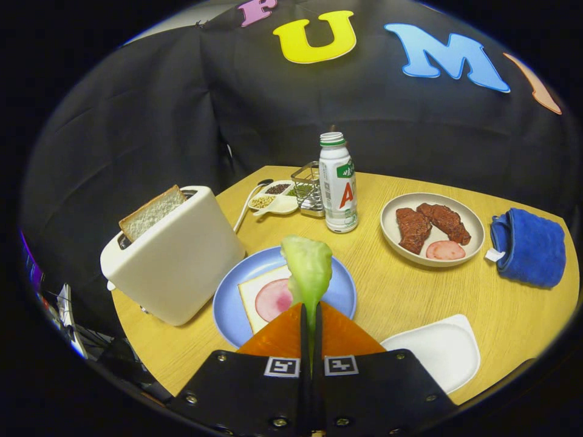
Next, the distance between the point at <244, 280> and the point at <473, 182>. (Unit: meters) Tell me briefly. Answer: Just about 0.671 m.
Estimate depth: the point at <475, 277>. (Unit: meters) Tell me briefly. Answer: 0.194 m from the camera.
Not the pixel distance, the real one: how far is the point at <219, 315> from the point at <270, 141>? (Unit: meters) Tell me briefly. Answer: Looks like 0.723 m.
If I'm looking through this camera, how far away is the point at <270, 141>? (Unit: meters) Tell me briefly. Answer: Around 0.748 m.
Give the depth of the point at <439, 281> relative to the camera. (Unit: meters) Tell me briefly. Answer: The camera is 0.219 m from the point at <439, 281>.
Estimate depth: the point at <410, 166>. (Unit: meters) Tell me briefly. Answer: Estimated at 0.509 m.
What distance separates the point at <475, 277> from the point at <410, 166>? (Unit: meters) Tell me briefly. Answer: It comes to 0.435 m.
